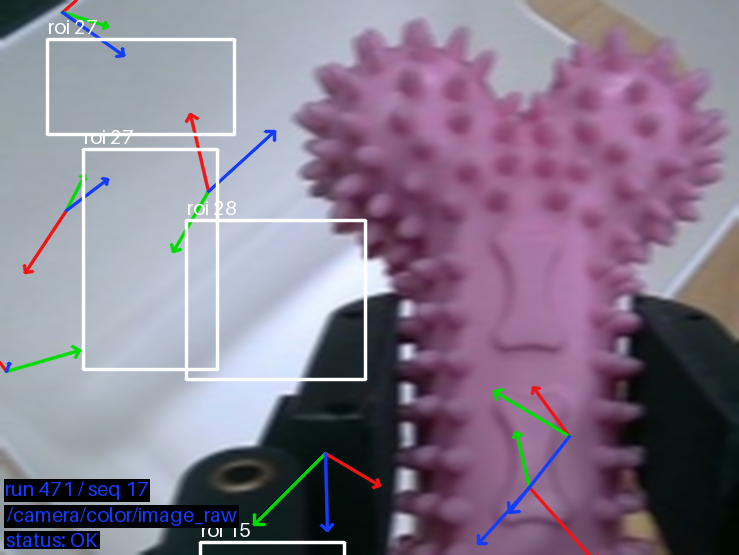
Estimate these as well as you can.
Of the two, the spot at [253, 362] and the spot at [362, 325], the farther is the spot at [253, 362].
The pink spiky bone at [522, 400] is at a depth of 8.2 centimetres.
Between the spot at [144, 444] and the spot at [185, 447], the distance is 1.7 centimetres.
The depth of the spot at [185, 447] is 30.7 centimetres.
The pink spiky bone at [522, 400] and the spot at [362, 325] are 2.3 centimetres apart.
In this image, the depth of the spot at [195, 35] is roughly 26.8 centimetres.
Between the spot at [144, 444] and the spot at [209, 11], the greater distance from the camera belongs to the spot at [144, 444].
